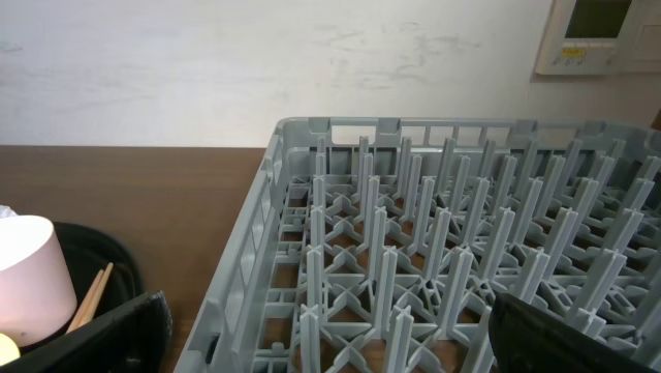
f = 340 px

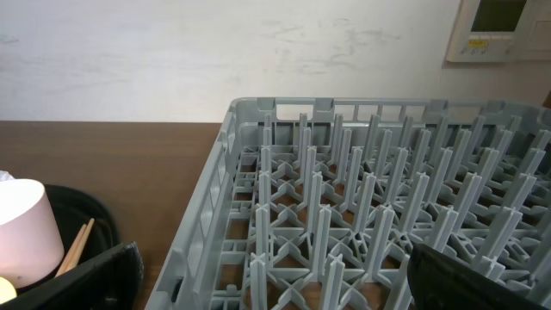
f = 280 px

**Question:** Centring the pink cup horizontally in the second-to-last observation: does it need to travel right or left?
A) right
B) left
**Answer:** A

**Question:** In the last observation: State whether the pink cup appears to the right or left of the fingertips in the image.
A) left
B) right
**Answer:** A

